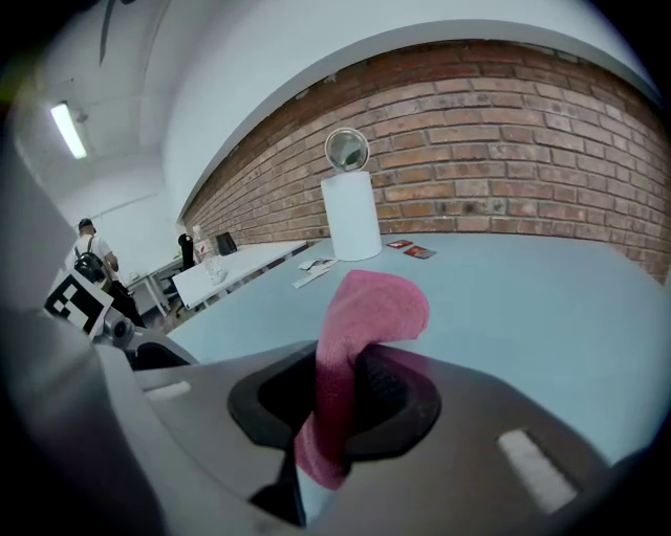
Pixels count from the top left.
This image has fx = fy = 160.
Of point (359, 290) and point (377, 333), nearest the camera position is point (377, 333).
Of point (362, 278) and point (358, 247), nearest the camera position is point (362, 278).
Of point (330, 334) and point (375, 135), nearest the camera position is point (330, 334).
From point (358, 247) to point (359, 290) it is 29.6 cm.
Measured from the camera, point (393, 158) is 46.1 cm away.
